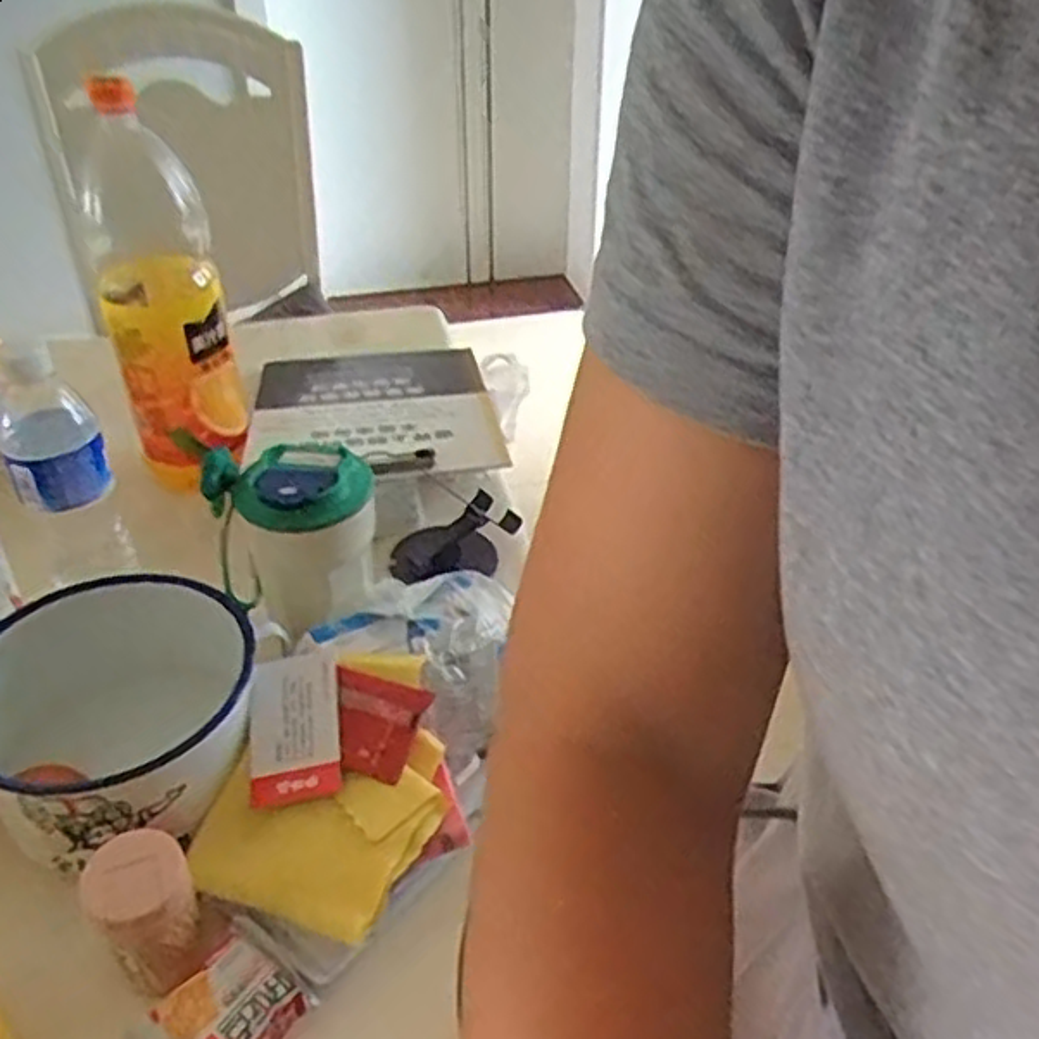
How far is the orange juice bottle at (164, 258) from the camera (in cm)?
77.4
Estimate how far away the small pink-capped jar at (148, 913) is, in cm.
52.1
